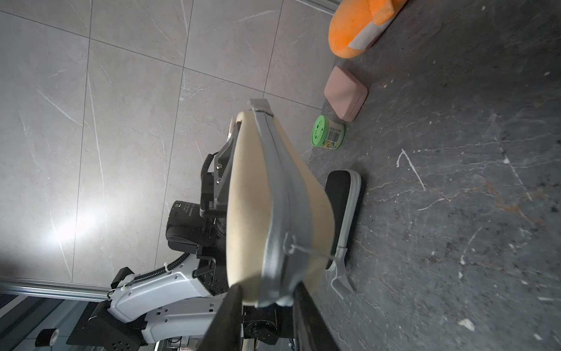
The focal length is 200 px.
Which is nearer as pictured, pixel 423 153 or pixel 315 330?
pixel 315 330

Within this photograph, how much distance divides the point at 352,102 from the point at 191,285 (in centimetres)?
41.5

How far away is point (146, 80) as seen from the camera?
23.17 inches

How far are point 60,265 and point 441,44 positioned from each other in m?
1.090

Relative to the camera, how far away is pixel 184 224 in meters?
0.277

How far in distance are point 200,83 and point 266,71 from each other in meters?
0.207

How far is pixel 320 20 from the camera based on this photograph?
65.3 cm

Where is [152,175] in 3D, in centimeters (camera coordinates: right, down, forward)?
(-41.4, 0.1, 63.7)

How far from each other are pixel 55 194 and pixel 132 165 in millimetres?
243

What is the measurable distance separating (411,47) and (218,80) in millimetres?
507

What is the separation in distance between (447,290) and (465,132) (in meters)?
0.153

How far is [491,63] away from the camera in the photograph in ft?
0.706

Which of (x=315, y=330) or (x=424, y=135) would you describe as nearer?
(x=315, y=330)

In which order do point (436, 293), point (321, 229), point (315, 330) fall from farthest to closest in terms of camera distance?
point (436, 293)
point (321, 229)
point (315, 330)

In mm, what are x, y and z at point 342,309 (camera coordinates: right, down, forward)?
(107, 217, 359)

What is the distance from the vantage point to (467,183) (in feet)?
0.706

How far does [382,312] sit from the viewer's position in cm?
28.0

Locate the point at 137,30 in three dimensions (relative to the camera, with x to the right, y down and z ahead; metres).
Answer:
(-0.409, -0.385, 0.562)

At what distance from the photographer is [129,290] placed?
1.051 feet

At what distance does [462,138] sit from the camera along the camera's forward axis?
0.228m

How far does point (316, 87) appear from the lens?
689 mm

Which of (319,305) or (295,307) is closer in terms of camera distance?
(295,307)

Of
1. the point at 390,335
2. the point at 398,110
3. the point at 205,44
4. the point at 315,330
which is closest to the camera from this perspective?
the point at 315,330
